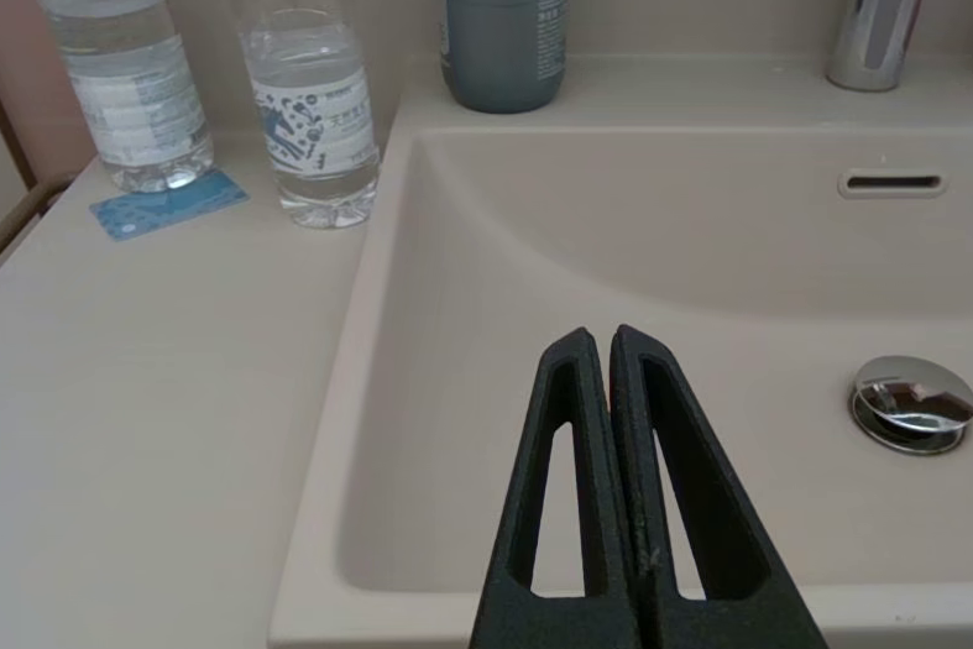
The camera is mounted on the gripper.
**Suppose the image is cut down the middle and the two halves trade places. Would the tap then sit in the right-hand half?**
no

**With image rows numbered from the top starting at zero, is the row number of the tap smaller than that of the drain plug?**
yes

